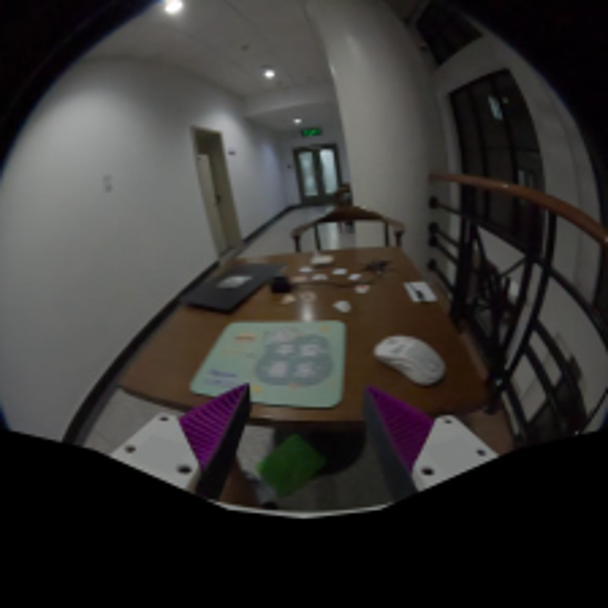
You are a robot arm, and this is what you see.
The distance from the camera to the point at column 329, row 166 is 6117mm.
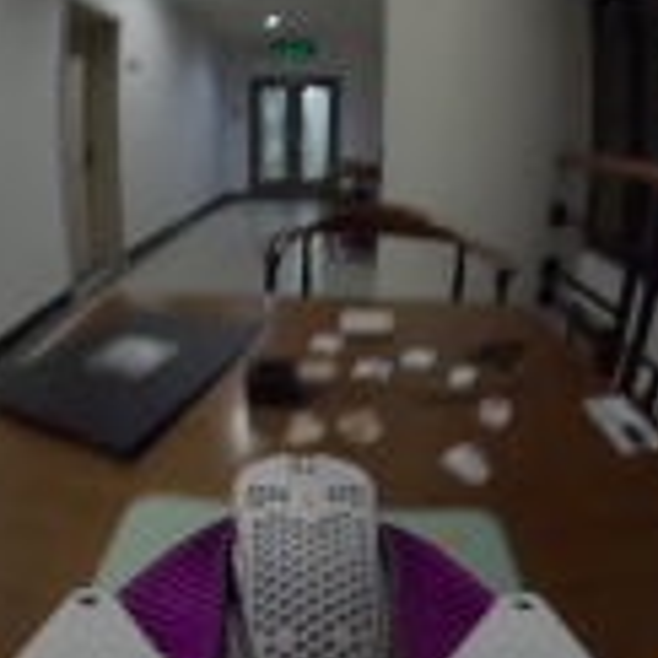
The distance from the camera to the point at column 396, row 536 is 127mm.
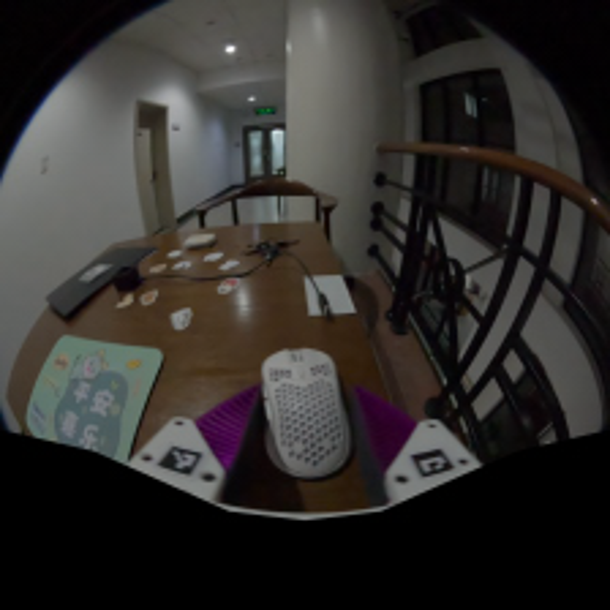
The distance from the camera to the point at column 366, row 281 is 1623mm.
